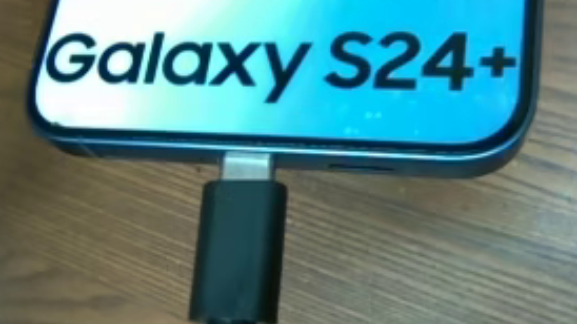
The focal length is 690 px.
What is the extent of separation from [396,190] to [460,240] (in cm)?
3.6

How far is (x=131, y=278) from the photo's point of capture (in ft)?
1.167

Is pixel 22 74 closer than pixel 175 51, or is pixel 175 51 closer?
pixel 175 51

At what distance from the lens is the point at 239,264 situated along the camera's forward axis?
0.091 metres

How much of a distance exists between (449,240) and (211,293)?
0.767ft

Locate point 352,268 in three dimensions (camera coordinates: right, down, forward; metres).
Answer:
(0.029, 0.050, 0.320)

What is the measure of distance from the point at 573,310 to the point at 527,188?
5.4 cm

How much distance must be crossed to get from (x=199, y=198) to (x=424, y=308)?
0.409 ft

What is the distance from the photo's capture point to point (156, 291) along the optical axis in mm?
350

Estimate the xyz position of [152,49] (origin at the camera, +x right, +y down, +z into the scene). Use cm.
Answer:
(-2.1, -1.7, 10.5)

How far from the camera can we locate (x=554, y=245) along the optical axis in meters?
0.295

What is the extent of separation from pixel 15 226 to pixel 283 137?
33.4 cm

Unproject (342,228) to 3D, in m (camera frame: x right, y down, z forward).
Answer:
(0.024, 0.032, 0.325)

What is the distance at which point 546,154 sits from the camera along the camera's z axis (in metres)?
0.303

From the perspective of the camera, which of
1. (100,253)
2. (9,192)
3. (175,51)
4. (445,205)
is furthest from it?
(9,192)

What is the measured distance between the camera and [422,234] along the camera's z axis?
313 mm

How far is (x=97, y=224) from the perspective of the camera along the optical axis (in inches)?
14.49

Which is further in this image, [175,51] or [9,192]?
[9,192]

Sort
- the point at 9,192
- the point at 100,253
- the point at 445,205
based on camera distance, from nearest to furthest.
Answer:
the point at 445,205 < the point at 100,253 < the point at 9,192

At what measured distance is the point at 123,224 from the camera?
0.363 metres

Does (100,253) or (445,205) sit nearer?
(445,205)

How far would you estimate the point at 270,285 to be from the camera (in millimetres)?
91

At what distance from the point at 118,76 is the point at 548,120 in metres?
0.243
